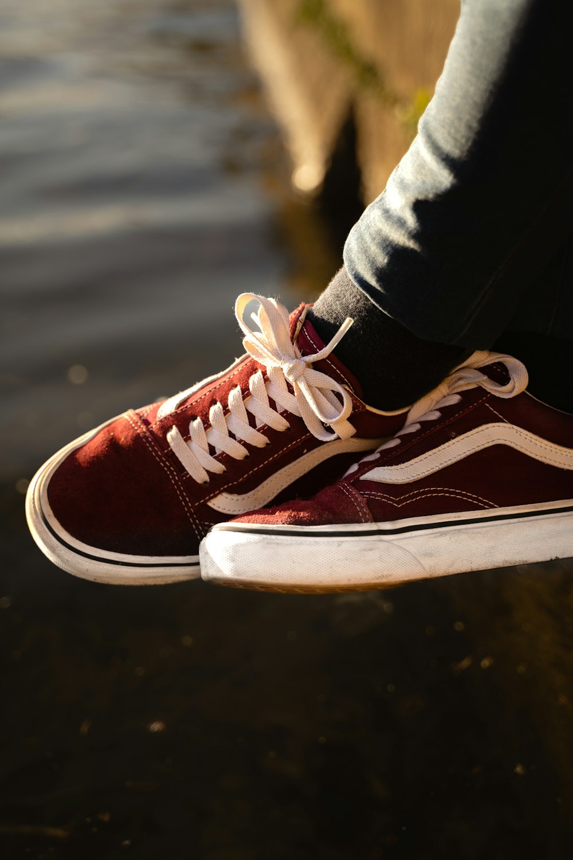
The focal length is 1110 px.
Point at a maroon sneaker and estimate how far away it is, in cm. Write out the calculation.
Location: (204, 456)
Edges: (42, 548), (349, 373)
Apparent span = √((349 - 42)² + (548 - 373)²) = 353 px
Actual span ≈ 21.4 cm
Depth = focal length × actual span / apparent span = 1110 × 21.4 / 353 = 67.3 cm
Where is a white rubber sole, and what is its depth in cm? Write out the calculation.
Location: (87, 554)
Edges: (27, 492), (179, 581)
Apparent span = √((179 - 27)² + (581 - 492)²) = 176 px
Actual span ≈ 10.5 cm
Depth = focal length × actual span / apparent span = 1110 × 10.5 / 176 = 66.2 cm
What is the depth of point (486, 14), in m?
0.554
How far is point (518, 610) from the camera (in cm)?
74.6
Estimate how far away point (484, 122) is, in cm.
55.7
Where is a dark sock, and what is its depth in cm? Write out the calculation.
Location: (380, 347)
Edges: (318, 297), (432, 388)
Apparent span = √((432 - 318)² + (388 - 297)²) = 146 px
Actual span ≈ 8.5 cm
Depth = focal length × actual span / apparent span = 1110 × 8.5 / 146 = 64.6 cm
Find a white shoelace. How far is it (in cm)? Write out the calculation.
Location: (279, 373)
Edges: (181, 461), (351, 323)
Apparent span = √((351 - 181)² + (461 - 323)²) = 219 px
Actual span ≈ 13.2 cm
Depth = focal length × actual span / apparent span = 1110 × 13.2 / 219 = 66.9 cm
